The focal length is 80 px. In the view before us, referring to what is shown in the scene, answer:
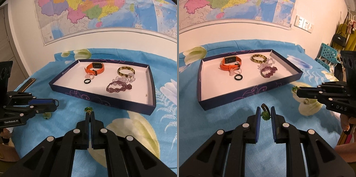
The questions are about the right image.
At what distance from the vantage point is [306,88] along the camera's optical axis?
0.156 metres

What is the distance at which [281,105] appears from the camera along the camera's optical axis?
0.615ft

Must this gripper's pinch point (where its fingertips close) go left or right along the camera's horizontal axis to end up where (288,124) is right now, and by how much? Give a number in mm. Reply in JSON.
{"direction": "right", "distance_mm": 25}

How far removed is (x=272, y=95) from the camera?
202mm

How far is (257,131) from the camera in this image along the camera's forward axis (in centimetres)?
7.5

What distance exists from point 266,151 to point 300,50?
2.261 feet

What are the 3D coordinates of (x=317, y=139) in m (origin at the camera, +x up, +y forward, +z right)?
(-0.046, 0.054, 0.045)

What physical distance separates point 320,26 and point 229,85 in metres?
0.923

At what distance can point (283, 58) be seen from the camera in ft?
1.037

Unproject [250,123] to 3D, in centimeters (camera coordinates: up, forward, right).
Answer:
(-3.8, 8.4, -1.8)

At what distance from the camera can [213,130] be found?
0.366 feet

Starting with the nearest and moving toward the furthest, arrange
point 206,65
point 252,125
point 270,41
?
point 252,125 < point 206,65 < point 270,41

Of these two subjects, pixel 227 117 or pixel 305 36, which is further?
pixel 305 36

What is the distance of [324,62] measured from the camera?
826 mm

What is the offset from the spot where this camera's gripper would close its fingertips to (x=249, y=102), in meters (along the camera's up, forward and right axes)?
(0.003, 0.042, -0.035)

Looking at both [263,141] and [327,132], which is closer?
[263,141]

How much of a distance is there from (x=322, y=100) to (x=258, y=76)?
0.582ft

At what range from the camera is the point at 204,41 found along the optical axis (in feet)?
0.817

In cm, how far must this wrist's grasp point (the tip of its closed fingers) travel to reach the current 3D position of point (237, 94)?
6.3

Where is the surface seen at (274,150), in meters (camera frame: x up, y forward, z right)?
(-0.106, 0.114, 0.013)

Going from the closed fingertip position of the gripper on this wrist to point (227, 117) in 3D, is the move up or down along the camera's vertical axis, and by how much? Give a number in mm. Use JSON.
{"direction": "down", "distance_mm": 21}

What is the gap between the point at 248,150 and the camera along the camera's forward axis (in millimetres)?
106

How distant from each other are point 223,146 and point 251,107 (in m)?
0.115

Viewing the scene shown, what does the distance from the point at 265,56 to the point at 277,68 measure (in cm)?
9.4

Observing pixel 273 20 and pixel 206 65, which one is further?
pixel 273 20

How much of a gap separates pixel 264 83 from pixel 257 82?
1.80 inches

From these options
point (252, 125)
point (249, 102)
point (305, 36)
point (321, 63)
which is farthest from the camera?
point (321, 63)
